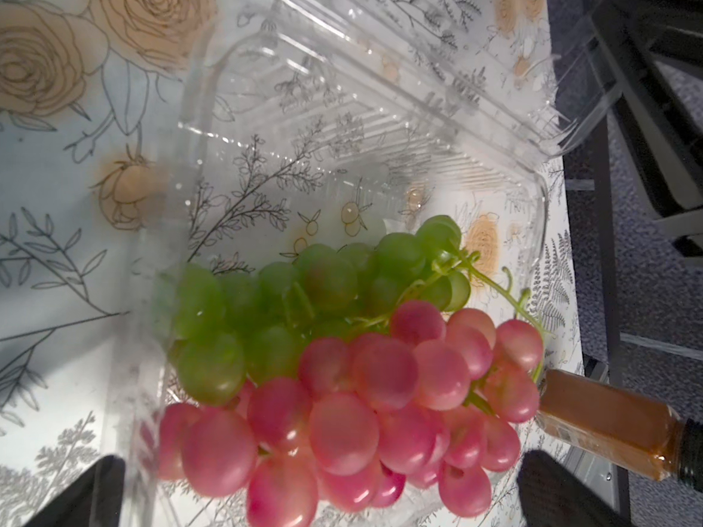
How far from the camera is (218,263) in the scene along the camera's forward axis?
0.457 ft

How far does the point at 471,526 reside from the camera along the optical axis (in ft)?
0.988

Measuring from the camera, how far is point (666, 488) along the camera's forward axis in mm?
547

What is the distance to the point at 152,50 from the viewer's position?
4.49 inches

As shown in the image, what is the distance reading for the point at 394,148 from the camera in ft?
0.645

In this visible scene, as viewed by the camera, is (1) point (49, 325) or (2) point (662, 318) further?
(2) point (662, 318)

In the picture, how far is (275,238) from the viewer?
0.154 metres

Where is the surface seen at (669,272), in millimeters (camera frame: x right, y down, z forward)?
(295, 7, 405)

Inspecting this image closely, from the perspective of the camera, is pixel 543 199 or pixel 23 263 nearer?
pixel 23 263

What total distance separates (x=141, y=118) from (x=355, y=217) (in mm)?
97

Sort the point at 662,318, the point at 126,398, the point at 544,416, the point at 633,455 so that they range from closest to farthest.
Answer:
the point at 126,398, the point at 633,455, the point at 544,416, the point at 662,318

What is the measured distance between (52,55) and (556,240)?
0.358m

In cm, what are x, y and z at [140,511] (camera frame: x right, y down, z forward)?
(-7.0, 7.6, 13.1)

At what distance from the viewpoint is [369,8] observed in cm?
17.3

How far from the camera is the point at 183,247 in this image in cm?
12.9

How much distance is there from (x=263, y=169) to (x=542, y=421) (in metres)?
0.324

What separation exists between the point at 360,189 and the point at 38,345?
5.16 inches

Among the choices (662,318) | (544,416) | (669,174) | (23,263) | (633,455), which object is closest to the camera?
(23,263)

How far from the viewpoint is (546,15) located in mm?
293

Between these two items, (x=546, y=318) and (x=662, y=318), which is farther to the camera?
(x=662, y=318)

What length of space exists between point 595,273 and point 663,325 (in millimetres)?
74

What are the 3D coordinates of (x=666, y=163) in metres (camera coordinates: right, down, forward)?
(0.109, -0.033, 0.149)

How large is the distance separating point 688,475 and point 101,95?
0.387 metres
